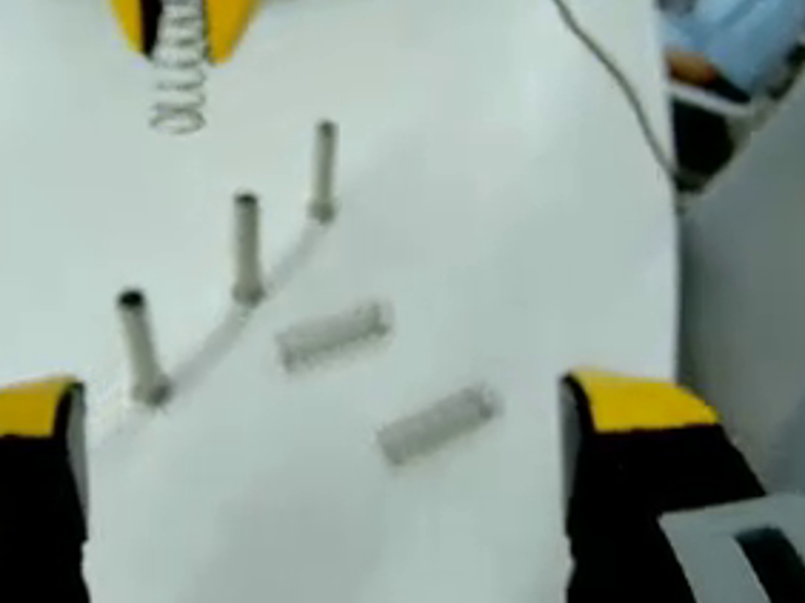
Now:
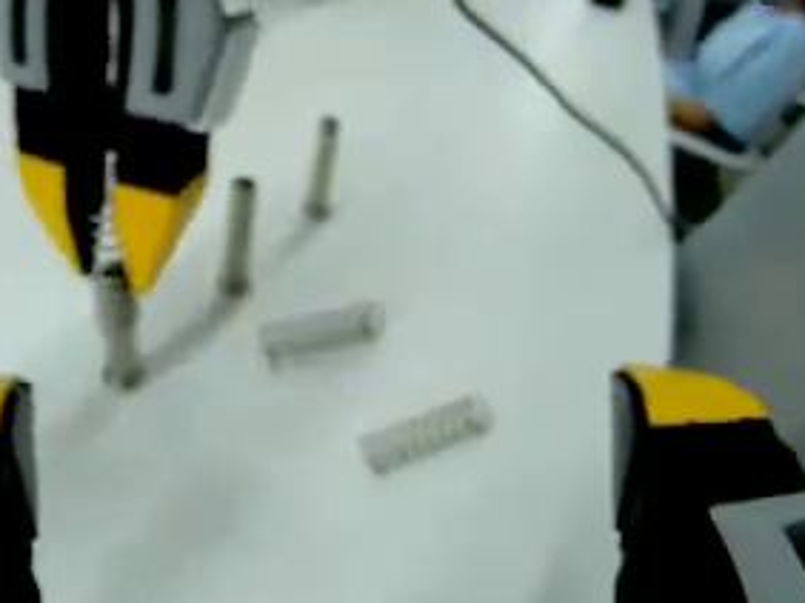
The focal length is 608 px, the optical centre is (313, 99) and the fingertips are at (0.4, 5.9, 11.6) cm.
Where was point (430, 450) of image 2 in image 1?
[443, 437]
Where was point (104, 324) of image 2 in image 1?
[129, 345]
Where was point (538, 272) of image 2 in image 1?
[542, 252]
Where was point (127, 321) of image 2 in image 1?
[150, 341]
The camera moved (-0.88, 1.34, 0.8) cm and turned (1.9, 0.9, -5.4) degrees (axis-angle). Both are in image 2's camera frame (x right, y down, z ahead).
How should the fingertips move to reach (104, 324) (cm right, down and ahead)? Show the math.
Match in image 1: (129, 345)
Lens distortion: too large to triangulate
Depth ≈ 19.6 cm
Right of the camera ≈ -7.4 cm
Down from the camera ≈ 8.0 cm
Offset = (right, down, depth) - fingertips = (-7.4, 8.0, 19.6) - (0.4, 5.9, 11.6) = (-7.8, 2.1, 8.0) cm
Between the fingers? no
